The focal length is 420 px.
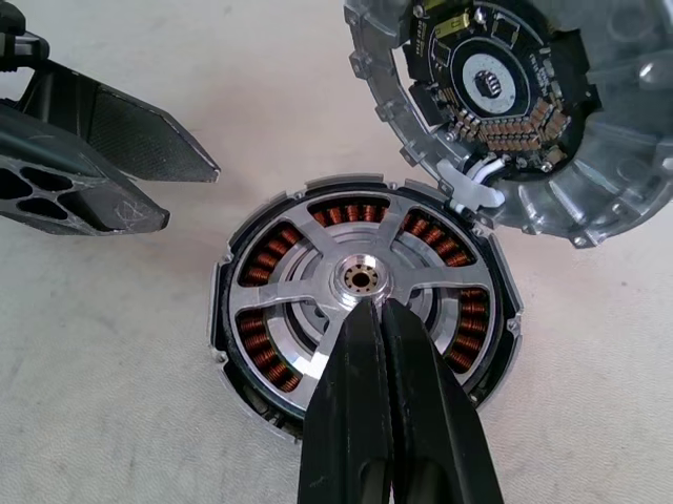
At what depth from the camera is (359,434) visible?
0.197 feet

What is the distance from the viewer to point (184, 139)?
154mm

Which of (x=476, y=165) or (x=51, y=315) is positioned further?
(x=51, y=315)

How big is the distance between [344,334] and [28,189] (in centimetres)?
8.5

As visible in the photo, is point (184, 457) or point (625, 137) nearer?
point (625, 137)

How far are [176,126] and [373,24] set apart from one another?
86 mm

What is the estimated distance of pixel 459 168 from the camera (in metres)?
0.122

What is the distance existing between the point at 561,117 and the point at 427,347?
0.185 ft

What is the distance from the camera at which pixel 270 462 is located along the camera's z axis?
0.122 metres

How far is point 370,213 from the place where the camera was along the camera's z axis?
13.9cm

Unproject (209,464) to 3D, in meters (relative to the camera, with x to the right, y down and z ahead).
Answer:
(-0.036, 0.064, 0.121)

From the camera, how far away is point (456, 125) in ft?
0.377

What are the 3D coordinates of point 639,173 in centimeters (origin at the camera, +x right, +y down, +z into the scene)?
(5.8, -1.4, 7.7)

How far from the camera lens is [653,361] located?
134 mm

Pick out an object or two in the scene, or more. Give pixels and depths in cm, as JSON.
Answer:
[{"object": "spoked rotor", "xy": [392, 237], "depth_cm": 11.9}, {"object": "lid", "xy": [504, 95], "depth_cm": 9.6}]

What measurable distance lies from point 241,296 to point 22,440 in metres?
0.083

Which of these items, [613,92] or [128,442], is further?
[128,442]

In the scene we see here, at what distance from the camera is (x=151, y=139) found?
0.154 metres
